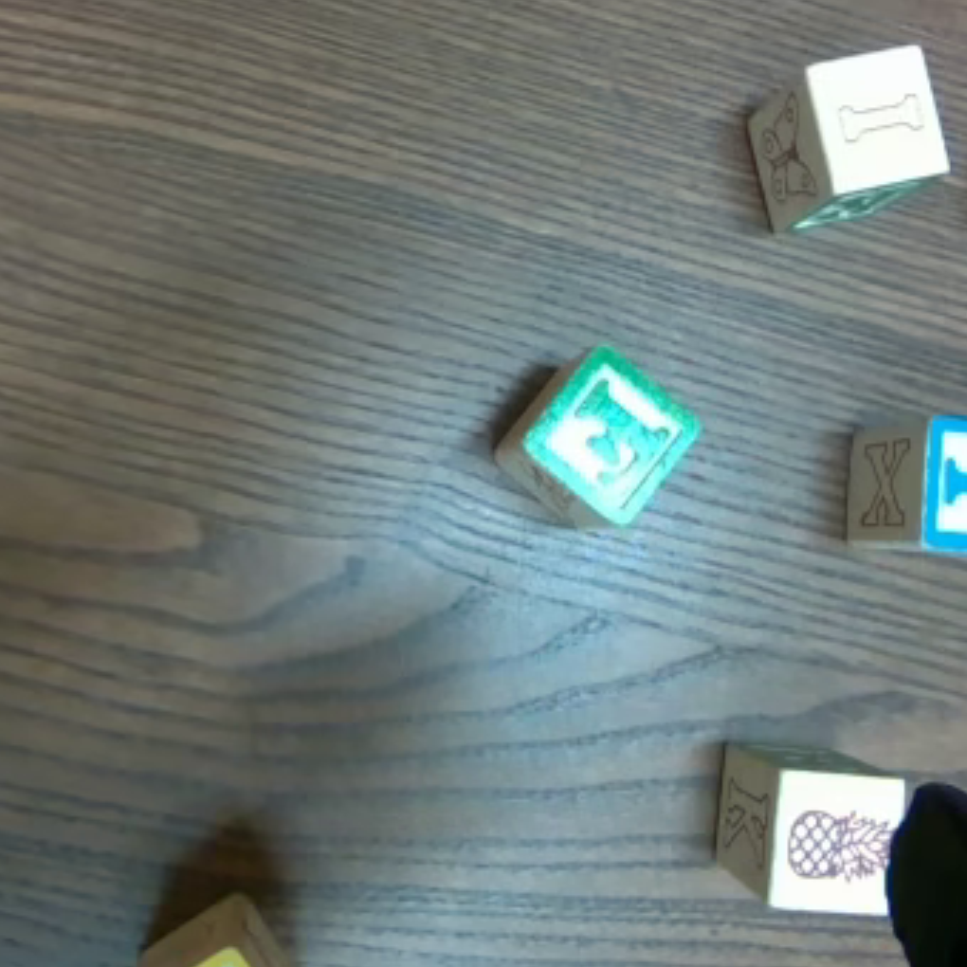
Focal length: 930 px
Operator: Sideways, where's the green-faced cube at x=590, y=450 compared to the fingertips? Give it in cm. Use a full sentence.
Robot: To line the gripper up with the green-faced cube at x=590, y=450, it needs to move 4.2 cm right.
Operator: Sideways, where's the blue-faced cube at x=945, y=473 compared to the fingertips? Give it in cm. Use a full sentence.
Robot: To line the gripper up with the blue-faced cube at x=945, y=473, it needs to move 12.4 cm right.
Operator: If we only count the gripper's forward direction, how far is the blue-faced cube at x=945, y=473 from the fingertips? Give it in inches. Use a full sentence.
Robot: Along the gripper's pointing direction, the blue-faced cube at x=945, y=473 lies ahead of the fingertips by 4.8 in.
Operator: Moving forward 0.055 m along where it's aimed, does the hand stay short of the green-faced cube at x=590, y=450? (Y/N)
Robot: Y
